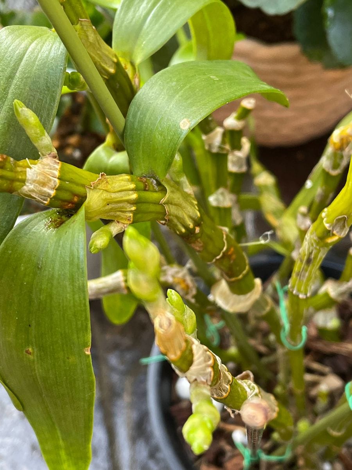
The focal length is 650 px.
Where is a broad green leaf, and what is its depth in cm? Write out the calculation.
Pixel: (183, 108)
Edge pixels: (126, 146), (246, 66)
Span in pixels = √((246 − 126)² + (146 − 66)²) = 144 px
True span ≈ 5.1 cm
Depth = focal length × true span ÷ span in pixels = 650 × 5.1 ÷ 144 = 23.0 cm
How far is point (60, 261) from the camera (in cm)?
21.2
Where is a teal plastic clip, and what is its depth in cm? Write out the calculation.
Pixel: (286, 322)
Edge pixels: (276, 281), (296, 350)
Span in pixels = √((296 − 276)² + (350 − 281)²) = 72 px
True span ≈ 3.7 cm
Depth = focal length × true span ÷ span in pixels = 650 × 3.7 ÷ 72 = 33.4 cm
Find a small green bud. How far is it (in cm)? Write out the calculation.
Pixel: (33, 129)
Edge pixels: (14, 100), (49, 153)
Span in pixels = √((49 − 14)² + (153 − 100)²) = 64 px
True span ≈ 2.0 cm
Depth = focal length × true span ÷ span in pixels = 650 × 2.0 ÷ 64 = 20.3 cm
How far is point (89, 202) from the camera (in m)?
0.212
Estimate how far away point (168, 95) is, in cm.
22.8
